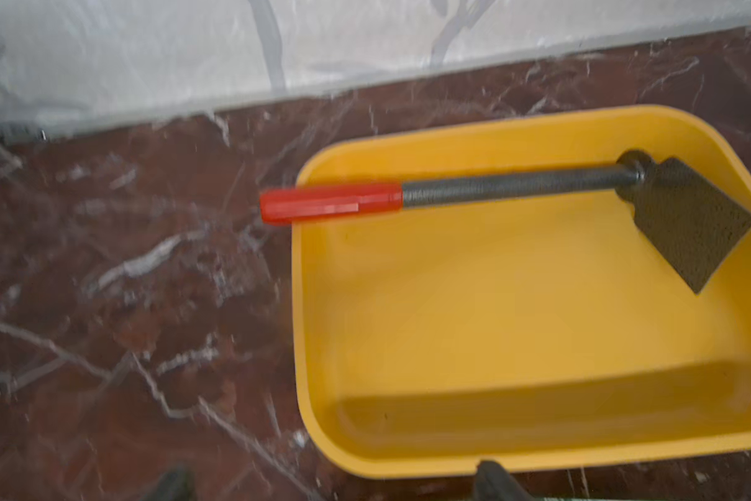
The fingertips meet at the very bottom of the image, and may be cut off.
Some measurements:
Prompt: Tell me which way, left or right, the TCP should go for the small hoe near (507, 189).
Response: Right.

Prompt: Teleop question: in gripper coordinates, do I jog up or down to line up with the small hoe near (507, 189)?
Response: Down.

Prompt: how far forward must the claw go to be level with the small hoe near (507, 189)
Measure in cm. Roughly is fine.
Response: 27 cm.

